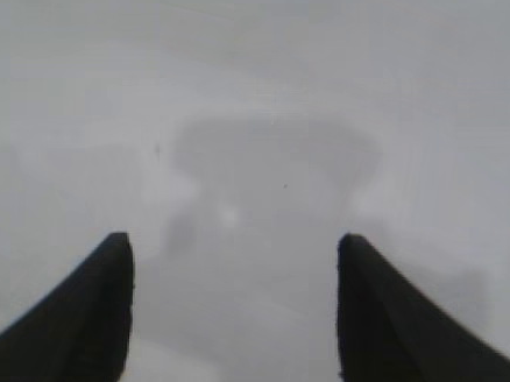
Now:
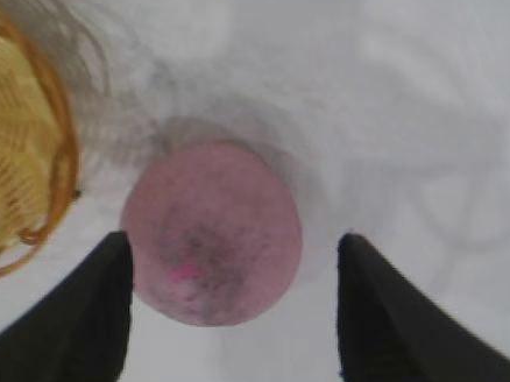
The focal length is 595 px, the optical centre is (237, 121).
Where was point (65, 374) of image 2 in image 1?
on the gripper
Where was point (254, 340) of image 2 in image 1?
out of view
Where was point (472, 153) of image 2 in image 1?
out of view
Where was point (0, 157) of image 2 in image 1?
out of view
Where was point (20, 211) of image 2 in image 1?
out of view
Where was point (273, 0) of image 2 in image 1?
hidden
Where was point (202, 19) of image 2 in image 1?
hidden
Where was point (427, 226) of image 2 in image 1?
out of view
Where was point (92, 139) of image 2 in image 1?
out of view
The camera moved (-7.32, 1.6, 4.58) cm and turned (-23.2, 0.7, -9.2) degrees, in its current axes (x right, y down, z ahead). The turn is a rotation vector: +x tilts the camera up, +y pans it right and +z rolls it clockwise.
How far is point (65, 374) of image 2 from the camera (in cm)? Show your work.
Same point in image 1: it moves with the camera, so can't triangulate
Estimated depth ~ 7.8 cm
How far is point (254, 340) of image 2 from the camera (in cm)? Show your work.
Same point in image 1: out of view, so can't triangulate
Estimated depth ~ 24.2 cm
